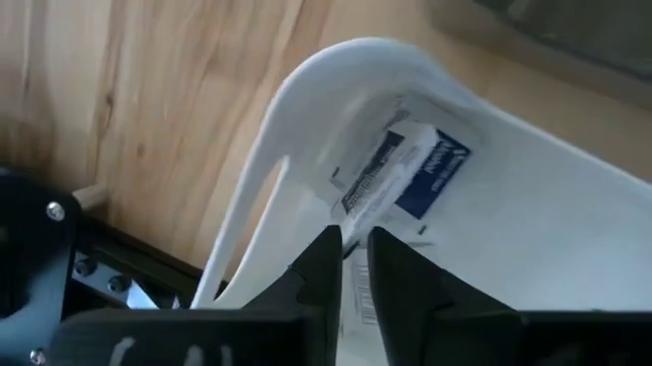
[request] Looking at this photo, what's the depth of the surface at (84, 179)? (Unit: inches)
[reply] approximately 7.5 inches
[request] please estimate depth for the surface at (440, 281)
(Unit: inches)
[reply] approximately 2.7 inches
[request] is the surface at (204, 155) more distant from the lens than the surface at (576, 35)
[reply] yes
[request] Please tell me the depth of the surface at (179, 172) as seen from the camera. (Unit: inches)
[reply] approximately 7.1 inches
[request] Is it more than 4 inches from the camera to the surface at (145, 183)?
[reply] yes
